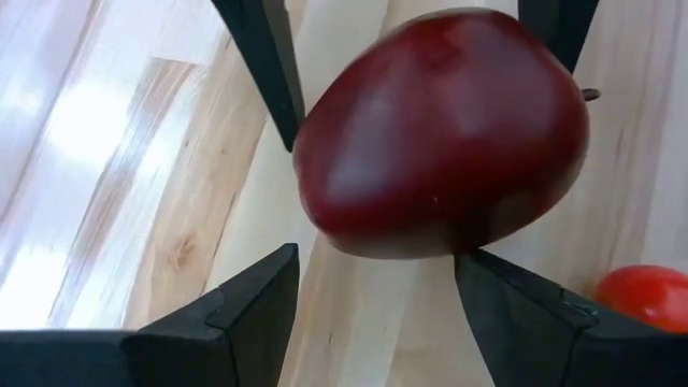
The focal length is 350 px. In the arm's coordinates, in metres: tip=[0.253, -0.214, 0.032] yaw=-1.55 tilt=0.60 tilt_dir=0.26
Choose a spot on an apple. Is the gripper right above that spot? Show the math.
Apple: pixel (441, 146)
Going straight down, the gripper lands at: (379, 257)
Offset right in the image ≈ 0.016 m
Offset up in the image ≈ 0.023 m
Image right, in the arm's axes = (cos(yaw), sin(yaw)) = (cos(-1.55), sin(-1.55)) = (0.021, -1.000)
Image up, in the arm's axes = (-sin(yaw), cos(yaw)) = (1.000, 0.021)
Move = offset right * image right + offset up * image up = 0.016 * (0.021, -1.000) + 0.023 * (1.000, 0.021) = (0.023, -0.016) m
Goal = tip + move = (0.253, -0.214) + (0.023, -0.016) = (0.276, -0.230) m
Distance to move = sqrt(0.023^2 + (-0.016)^2) = 0.028 m
Lined up (within 0.02 m)? 0.028 >= 0.02, so no
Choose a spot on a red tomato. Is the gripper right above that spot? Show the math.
Red tomato: pixel (641, 290)
Going straight down, the gripper lands at: (379, 257)
Offset right in the image ≈ 0.080 m
Offset up in the image ≈ -0.011 m
Image right, in the arm's axes = (cos(yaw), sin(yaw)) = (cos(-1.55), sin(-1.55)) = (0.021, -1.000)
Image up, in the arm's axes = (-sin(yaw), cos(yaw)) = (1.000, 0.021)
Move = offset right * image right + offset up * image up = 0.080 * (0.021, -1.000) + (-0.011) * (1.000, 0.021) = (-0.009, -0.080) m
Goal = tip + move = (0.253, -0.214) + (-0.009, -0.080) = (0.244, -0.294) m
Distance to move = sqrt((-0.009)^2 + (-0.080)^2) = 0.081 m
Lined up (within 0.02 m)? 0.081 >= 0.02, so no
